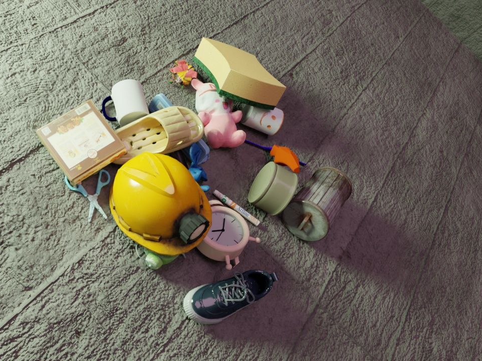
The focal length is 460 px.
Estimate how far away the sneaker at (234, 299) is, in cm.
103.7
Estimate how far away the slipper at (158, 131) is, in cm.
110.1
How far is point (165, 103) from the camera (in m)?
1.19
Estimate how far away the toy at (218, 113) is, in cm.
128.7
